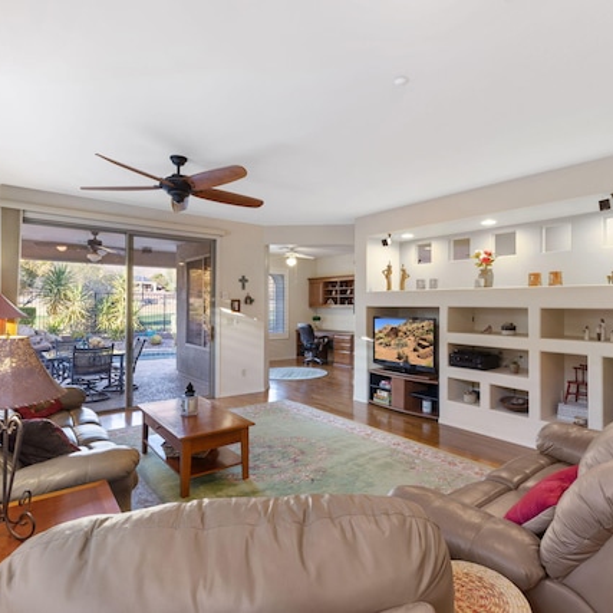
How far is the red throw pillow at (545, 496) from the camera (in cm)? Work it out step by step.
Edges: (575, 465), (532, 533)
Physical span: about 30.7 cm
Apparent span = sqrt((575 - 532)^2 + (533 - 465)^2) = 80 px
Focal length: about 410 px
Distance = focal length * physical span / apparent span = 410 * 30.7 / 80 = 157.3 cm
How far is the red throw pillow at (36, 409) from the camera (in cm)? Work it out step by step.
Edges: (18, 415), (63, 405)
Physical span: about 35.4 cm
Apparent span = sqrt((63 - 18)^2 + (415 - 405)^2) = 46 px
Distance = focal length * physical span / apparent span = 410 * 35.4 / 46 = 315.5 cm
